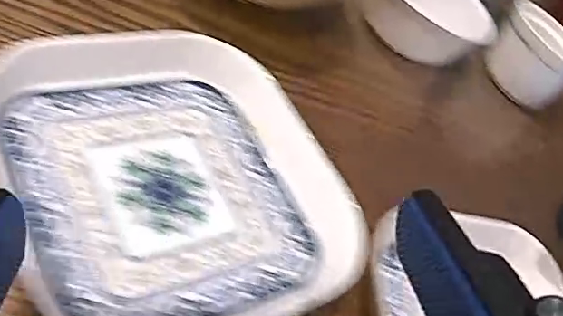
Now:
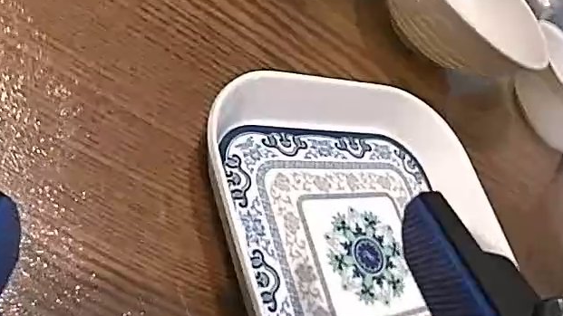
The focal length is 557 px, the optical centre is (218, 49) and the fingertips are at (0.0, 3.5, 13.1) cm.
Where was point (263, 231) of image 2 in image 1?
[44, 180]
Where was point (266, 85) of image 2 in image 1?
[45, 53]
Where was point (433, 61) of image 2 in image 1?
[250, 1]
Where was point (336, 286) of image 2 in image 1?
[126, 222]
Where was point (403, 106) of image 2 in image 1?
[202, 48]
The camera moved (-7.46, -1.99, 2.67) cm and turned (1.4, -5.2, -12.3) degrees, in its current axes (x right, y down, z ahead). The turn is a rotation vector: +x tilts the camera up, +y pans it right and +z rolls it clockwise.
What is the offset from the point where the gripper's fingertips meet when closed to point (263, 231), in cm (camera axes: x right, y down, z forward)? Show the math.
Match in image 1: (44, 180)
Lens distortion: large, but it has little effect on this depth
Corrected for the turn = (44, 180) rotated by (-1.4, 5.2, 12.3) degrees = (72, 157)
Parallax in x = 72 - 263 = -191 px
Pixels from centre = 72 - 218 = -146 px
Depth = (focal length * move right - pixels from centre * move ahead) / parallax = (557 * (-7.46) - (-146) * 2.67) / (-191) = (-4155.22 - (-389.82)) / (-191) = -3765.4 / (-191) = 19.7 cm
Right of the camera ≈ 1.7 cm
Down from the camera ≈ 6.7 cm
From the fingertips = (right, down, depth) - fingertips = (1.7, 6.7, 19.7) - (0.0, 3.5, 13.1) = (1.7, 3.2, 6.6) cm
Between the fingers? no
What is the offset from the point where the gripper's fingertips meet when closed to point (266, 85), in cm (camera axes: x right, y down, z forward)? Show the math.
Match in image 1: (45, 53)
Lens distortion: small
Corrected for the turn = (45, 53) rotated by (-1.4, 5.2, 12.3) degrees = (100, 36)
Parallax in x = 100 - 266 = -166 px
Pixels from centre = 100 - 218 = -118 px
Depth = (focal length * move right - pixels from centre * move ahead) / parallax = (557 * (-7.46) - (-118) * 2.67) / (-166) = (-4155.22 - (-315.06)) / (-166) = -3840.16 / (-166) = 23.1 cm
Right of the camera = (x - centre x) * depth / focal length = (266 - 218) * 23.1 / 557 = 2.0 cm
Down from the camera = (y - centre y) * depth / focal length = (85 - 49) * 23.1 / 557 = 1.5 cm
From the fingertips = (right, down, depth) - fingertips = (2.0, 1.5, 23.1) - (0.0, 3.5, 13.1) = (2.0, -2.0, 10.0) cm
Between the fingers? no
